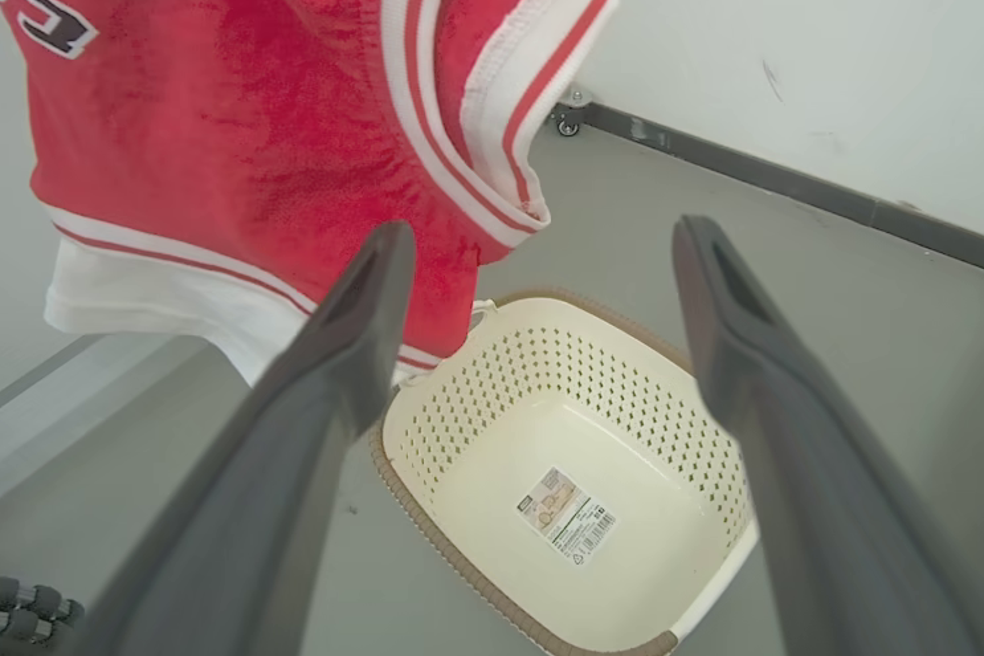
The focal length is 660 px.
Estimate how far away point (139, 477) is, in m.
0.80
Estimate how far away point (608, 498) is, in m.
0.67
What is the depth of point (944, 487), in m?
0.64
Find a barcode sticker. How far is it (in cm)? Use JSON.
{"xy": [570, 518], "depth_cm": 66.3}
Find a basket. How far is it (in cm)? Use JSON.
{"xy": [558, 465], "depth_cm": 70.1}
